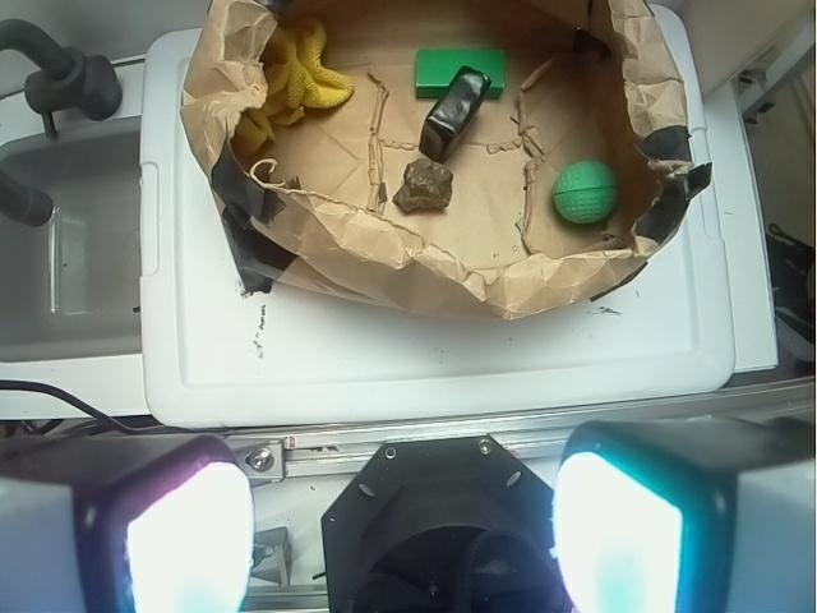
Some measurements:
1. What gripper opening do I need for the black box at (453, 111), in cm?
2.3 cm
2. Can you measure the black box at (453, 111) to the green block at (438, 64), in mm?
53 mm
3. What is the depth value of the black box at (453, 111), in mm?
263 mm
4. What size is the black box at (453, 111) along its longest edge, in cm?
6.1 cm
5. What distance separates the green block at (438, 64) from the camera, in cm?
28.8 cm
